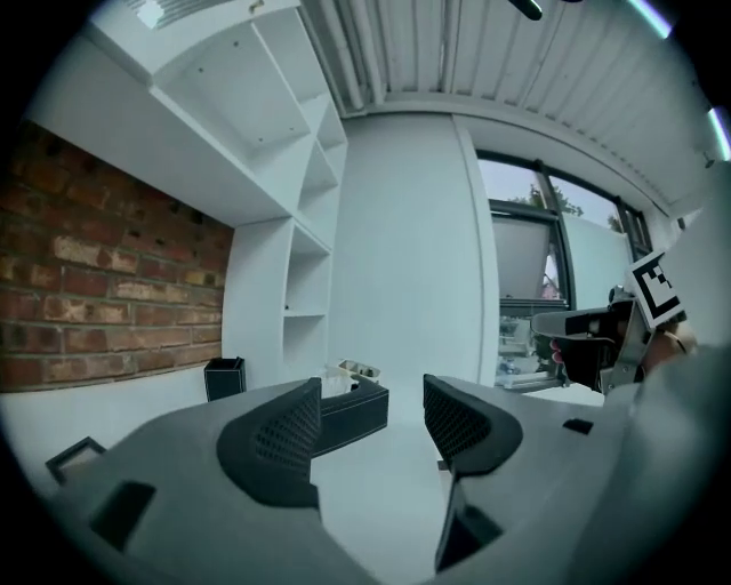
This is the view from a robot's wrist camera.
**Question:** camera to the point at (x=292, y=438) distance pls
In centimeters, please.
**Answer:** 5.9 cm.

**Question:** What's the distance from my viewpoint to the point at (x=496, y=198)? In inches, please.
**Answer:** 45.6 in.

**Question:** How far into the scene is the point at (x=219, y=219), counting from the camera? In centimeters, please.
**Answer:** 39.1 cm.

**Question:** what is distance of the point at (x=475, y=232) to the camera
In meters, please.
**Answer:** 0.883 m.

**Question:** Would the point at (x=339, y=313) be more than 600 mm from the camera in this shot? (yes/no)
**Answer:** Yes.

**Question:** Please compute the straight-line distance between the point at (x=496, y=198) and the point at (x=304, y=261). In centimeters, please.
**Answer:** 158.5 cm.

